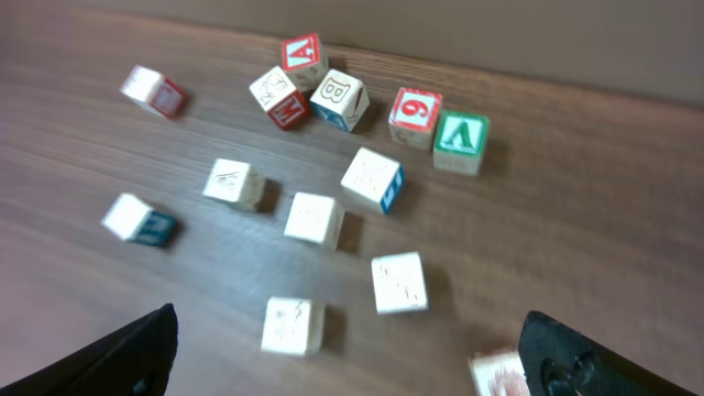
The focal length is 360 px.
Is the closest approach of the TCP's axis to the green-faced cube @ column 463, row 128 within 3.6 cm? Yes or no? No
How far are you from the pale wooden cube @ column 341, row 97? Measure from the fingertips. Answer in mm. About 201 mm
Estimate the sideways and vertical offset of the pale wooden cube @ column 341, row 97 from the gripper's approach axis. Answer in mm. Left by 7 mm, then up by 29 mm
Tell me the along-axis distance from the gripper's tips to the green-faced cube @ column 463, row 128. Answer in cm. About 16.0 cm
